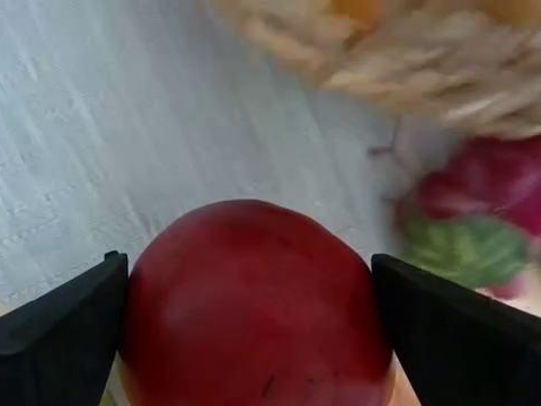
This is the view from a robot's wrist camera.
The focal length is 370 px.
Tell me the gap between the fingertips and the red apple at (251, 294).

It measures 1in.

